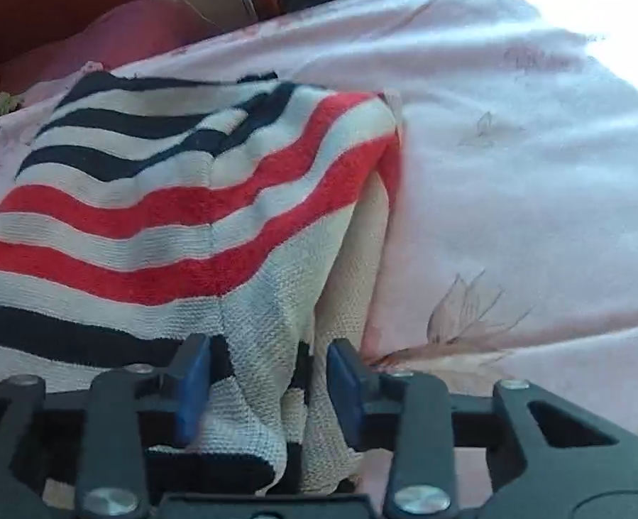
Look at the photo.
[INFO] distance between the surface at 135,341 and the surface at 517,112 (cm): 20
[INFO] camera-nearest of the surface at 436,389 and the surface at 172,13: surface at 436,389
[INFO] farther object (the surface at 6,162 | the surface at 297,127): surface at 6,162
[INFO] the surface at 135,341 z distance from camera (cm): 19
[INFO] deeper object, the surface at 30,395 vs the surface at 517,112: surface at 517,112
